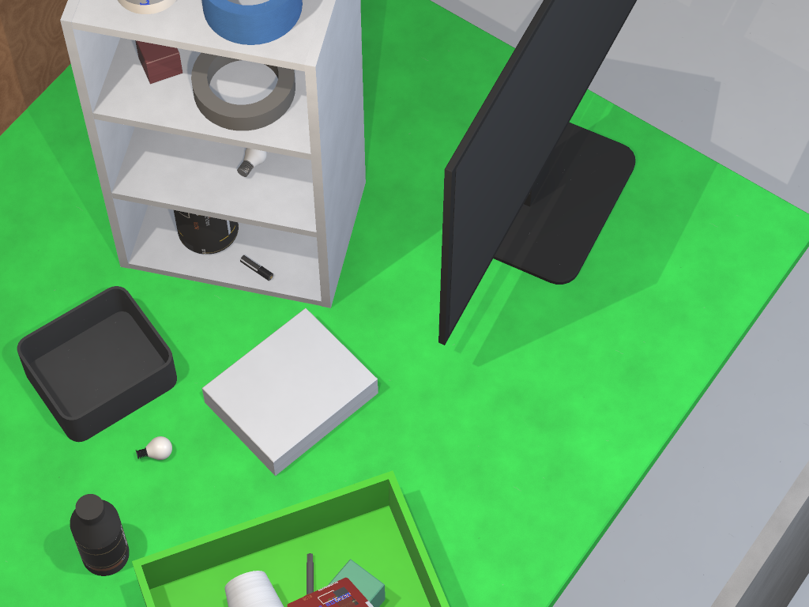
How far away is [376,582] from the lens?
213.2 cm

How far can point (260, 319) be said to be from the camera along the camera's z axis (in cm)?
234.9

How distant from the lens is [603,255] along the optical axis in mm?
2394

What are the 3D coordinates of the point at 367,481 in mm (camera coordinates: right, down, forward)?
(-40, 196, 2164)

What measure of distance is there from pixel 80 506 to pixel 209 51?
1.661 feet

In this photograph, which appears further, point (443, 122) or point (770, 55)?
point (770, 55)

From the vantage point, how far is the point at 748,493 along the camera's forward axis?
2949mm

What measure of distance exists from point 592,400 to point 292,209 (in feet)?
1.36

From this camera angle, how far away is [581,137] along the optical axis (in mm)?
2467

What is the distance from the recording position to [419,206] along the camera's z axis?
242.8 centimetres

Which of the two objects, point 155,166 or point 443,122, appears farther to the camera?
point 443,122

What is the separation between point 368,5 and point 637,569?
3.032 ft

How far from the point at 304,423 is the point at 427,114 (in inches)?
18.76

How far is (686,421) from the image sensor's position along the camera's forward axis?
300.7cm

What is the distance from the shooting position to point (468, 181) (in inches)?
78.69

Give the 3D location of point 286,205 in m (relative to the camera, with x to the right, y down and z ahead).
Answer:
(-0.134, -0.110, 2.229)

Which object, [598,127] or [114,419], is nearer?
[114,419]
